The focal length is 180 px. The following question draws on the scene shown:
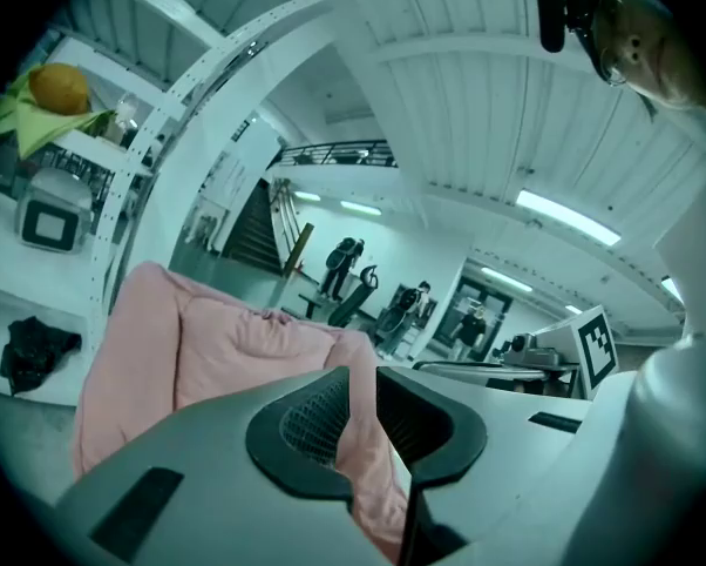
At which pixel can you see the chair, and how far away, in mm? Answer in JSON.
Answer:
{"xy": [212, 345], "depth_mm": 280}

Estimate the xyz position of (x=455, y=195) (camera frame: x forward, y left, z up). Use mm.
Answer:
(2189, -1476, 1271)

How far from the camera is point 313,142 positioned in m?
4.143

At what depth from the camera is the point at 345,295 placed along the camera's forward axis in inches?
148.85

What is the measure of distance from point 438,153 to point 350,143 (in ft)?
8.243

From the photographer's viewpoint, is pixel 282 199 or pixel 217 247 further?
pixel 282 199

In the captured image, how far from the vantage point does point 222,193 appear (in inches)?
95.71

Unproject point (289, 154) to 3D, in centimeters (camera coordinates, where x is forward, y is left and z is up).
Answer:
(445.4, 192.6, 381.3)

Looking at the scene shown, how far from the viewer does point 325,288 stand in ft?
11.883

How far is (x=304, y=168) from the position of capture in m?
3.894

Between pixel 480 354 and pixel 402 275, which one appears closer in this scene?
pixel 402 275

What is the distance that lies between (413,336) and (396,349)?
1.359 feet

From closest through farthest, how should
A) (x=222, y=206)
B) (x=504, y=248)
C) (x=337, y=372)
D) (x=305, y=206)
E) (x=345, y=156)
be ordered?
(x=337, y=372)
(x=222, y=206)
(x=504, y=248)
(x=345, y=156)
(x=305, y=206)

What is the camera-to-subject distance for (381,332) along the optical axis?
2.697 metres

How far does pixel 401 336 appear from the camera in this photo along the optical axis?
8.723 ft

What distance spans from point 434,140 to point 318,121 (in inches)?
127.02

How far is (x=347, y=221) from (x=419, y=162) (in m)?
2.336

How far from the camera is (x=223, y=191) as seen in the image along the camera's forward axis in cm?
243.2
